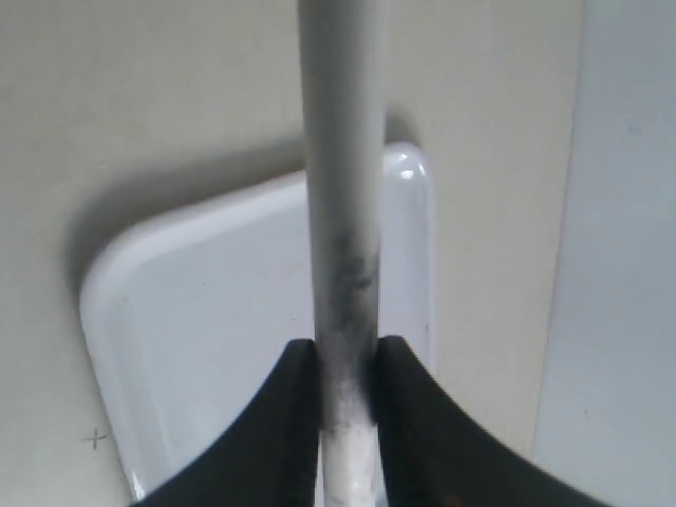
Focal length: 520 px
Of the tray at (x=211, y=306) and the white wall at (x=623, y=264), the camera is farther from the white wall.
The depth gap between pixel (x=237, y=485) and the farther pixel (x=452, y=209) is 27 cm.
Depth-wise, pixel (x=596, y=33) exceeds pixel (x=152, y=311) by 17 cm.
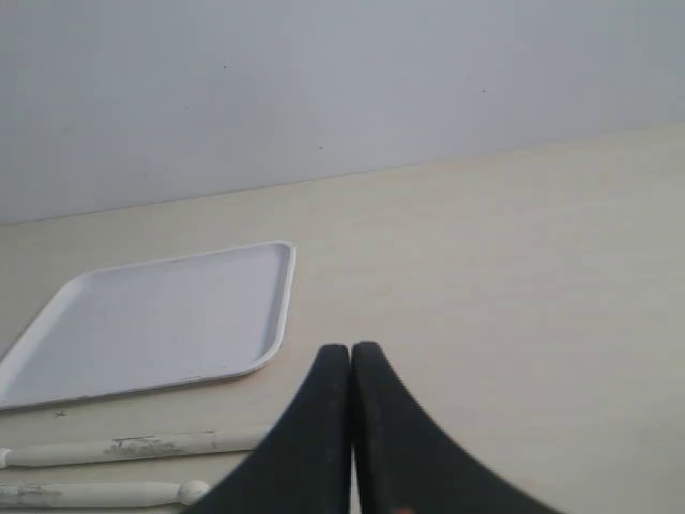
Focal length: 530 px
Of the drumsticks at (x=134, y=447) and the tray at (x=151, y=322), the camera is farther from the tray.
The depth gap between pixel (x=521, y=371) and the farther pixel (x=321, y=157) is 33 cm.
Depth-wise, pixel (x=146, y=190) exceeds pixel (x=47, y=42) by 11 cm.
